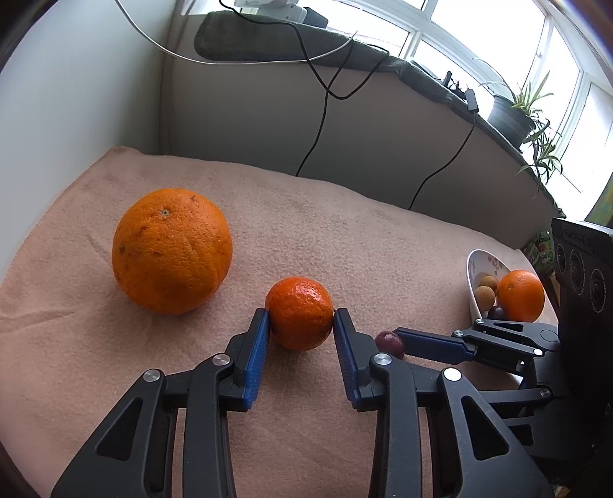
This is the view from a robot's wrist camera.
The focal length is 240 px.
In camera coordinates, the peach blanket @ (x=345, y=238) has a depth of 8.1 inches.
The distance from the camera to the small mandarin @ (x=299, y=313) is 4.3 inches.
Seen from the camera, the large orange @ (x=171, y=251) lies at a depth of 3.7 inches.
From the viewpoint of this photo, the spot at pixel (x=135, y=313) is 4.3 inches away.
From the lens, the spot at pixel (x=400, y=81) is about 10.8 inches away.
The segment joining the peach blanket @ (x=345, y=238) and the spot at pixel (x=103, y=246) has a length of 7.9 inches.
